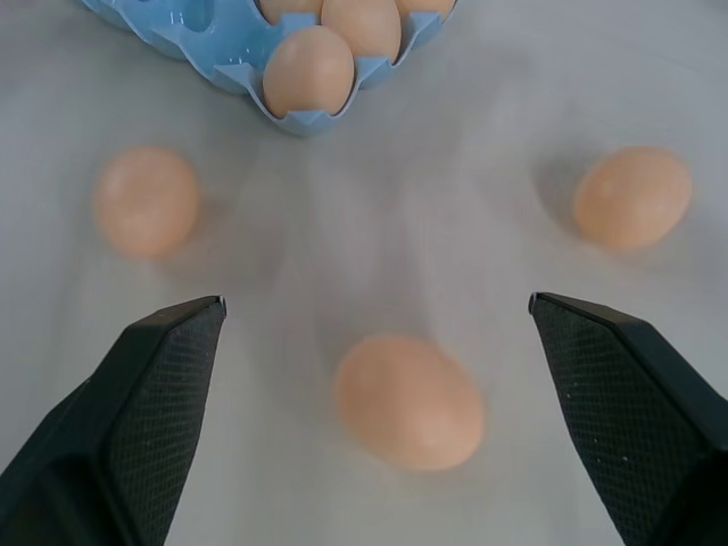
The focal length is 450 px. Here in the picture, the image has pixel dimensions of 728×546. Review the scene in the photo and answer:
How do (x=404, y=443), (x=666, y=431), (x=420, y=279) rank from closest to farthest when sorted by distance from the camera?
(x=666, y=431)
(x=404, y=443)
(x=420, y=279)

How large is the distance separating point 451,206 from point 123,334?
6.56 inches

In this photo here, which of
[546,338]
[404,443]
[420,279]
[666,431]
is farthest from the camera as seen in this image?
[420,279]

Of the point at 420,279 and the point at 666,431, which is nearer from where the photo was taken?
the point at 666,431

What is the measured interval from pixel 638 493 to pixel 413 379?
3.22 inches

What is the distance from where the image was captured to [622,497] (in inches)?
2.73

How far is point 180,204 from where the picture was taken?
18.6 centimetres

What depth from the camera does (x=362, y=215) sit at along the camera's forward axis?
20.9 cm

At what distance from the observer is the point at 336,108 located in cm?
21.5

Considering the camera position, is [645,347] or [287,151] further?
[287,151]

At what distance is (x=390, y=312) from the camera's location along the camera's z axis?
0.181 metres

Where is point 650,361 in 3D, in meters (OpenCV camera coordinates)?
(0.043, 0.013, 0.066)

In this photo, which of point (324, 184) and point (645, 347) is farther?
point (324, 184)

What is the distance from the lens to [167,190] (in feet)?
0.598

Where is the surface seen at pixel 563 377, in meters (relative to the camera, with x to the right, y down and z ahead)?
(0.040, 0.021, 0.089)

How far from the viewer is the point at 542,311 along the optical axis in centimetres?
9.9

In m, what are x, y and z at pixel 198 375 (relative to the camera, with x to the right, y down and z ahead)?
(-0.031, 0.020, 0.086)

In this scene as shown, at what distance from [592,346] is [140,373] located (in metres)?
0.073

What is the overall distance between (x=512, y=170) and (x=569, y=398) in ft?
0.529

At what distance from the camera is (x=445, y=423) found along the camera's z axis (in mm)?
137

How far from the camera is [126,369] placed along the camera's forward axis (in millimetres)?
65

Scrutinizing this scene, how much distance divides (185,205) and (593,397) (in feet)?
0.546

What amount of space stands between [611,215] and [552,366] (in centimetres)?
12.6
